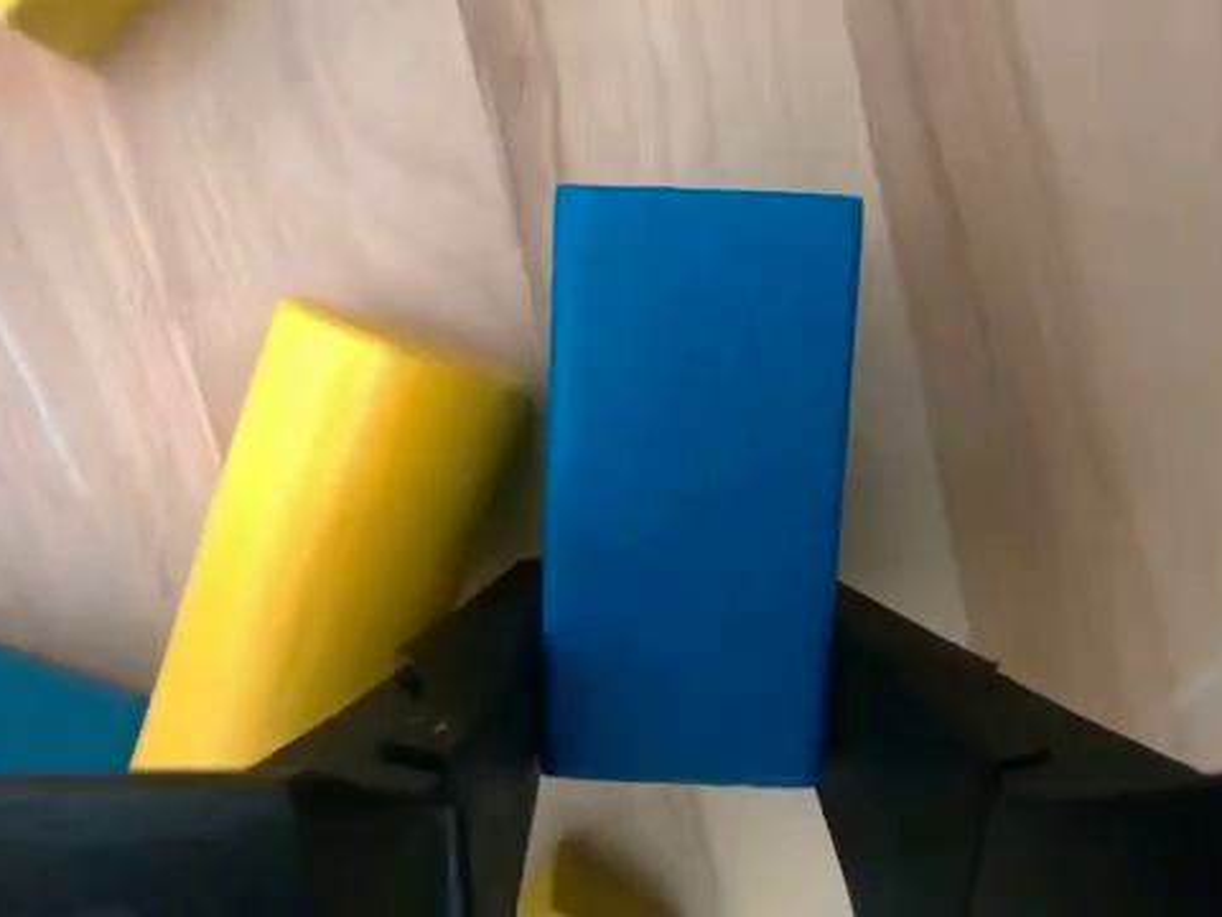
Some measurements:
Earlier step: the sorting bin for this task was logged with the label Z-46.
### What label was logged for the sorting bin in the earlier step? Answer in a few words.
Z-46

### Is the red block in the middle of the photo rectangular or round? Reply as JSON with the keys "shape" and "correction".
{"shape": "rectangular", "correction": "The block in the middle is blue, not red."}

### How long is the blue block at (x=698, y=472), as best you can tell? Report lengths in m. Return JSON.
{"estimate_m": 0.060}

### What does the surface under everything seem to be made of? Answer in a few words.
Wood or wood-look material

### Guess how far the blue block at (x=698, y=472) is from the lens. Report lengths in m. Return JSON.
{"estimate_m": 0.082}

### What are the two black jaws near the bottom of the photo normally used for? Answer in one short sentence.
They are used to grip and hold objects.

